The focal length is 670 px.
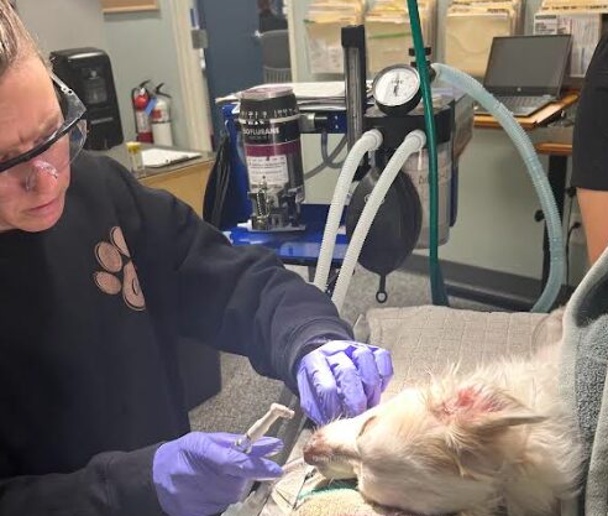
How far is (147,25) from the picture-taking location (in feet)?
15.0

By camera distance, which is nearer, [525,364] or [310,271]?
[525,364]

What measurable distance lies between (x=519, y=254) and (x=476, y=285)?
0.27 meters

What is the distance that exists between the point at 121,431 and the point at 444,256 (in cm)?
268

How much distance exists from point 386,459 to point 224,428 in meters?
1.69

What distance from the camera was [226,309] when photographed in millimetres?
1206

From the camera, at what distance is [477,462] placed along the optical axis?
883 millimetres

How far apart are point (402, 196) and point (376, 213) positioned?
8 centimetres

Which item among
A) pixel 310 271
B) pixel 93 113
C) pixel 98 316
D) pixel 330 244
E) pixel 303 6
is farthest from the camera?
pixel 303 6

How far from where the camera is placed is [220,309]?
4.04 ft

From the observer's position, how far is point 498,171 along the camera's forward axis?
3165mm

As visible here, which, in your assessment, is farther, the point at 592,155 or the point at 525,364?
the point at 592,155

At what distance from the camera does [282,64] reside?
3.92 metres

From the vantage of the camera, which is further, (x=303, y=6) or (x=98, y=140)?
(x=303, y=6)

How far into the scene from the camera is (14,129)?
84cm

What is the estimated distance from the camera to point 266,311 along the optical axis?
45.6 inches

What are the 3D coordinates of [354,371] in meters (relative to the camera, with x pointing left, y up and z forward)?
(-0.08, -0.17, 1.02)

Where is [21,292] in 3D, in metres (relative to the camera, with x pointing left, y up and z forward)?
(0.41, -0.05, 0.98)

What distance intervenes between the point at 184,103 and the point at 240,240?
3077 millimetres

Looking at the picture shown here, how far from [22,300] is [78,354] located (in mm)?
118

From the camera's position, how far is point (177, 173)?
8.90 ft

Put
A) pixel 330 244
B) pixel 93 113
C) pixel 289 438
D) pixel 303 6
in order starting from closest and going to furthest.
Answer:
1. pixel 289 438
2. pixel 330 244
3. pixel 93 113
4. pixel 303 6

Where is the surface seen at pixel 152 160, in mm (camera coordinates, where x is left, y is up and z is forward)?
(638, 411, 2832)
